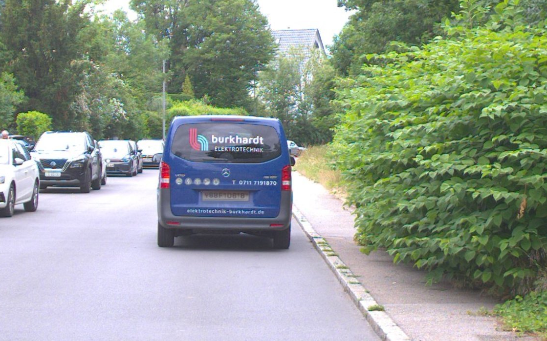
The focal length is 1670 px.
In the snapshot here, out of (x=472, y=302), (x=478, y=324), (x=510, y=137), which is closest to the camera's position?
(x=478, y=324)

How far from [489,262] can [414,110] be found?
3102mm

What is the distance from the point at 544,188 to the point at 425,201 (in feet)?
9.61

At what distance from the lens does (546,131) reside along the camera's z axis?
14.1 meters

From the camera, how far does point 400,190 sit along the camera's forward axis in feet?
57.8

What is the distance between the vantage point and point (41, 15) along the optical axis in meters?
68.9

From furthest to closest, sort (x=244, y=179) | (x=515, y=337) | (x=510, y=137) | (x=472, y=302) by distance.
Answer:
(x=244, y=179) > (x=472, y=302) > (x=510, y=137) > (x=515, y=337)

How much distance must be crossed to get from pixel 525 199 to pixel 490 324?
104 cm

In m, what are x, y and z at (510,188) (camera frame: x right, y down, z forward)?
(2.01, 0.15, 14.21)

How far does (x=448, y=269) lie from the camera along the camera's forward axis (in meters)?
16.6

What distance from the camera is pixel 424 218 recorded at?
17.0 m

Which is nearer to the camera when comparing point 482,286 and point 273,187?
point 482,286

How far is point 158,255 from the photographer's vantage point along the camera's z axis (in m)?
22.0

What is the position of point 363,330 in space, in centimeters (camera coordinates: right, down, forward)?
(74, 130, 1376)

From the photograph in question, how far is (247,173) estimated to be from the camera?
2219cm

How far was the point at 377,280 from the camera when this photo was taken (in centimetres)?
1783

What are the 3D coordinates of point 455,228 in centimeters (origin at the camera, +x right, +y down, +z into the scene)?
(169, 53, 1555)

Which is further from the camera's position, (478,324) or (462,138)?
(462,138)

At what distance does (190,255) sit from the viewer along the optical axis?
72.6 ft

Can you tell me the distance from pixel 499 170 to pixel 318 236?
13.3 meters

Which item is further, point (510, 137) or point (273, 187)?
point (273, 187)

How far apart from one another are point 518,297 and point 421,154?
1615mm

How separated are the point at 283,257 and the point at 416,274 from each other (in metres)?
3.46
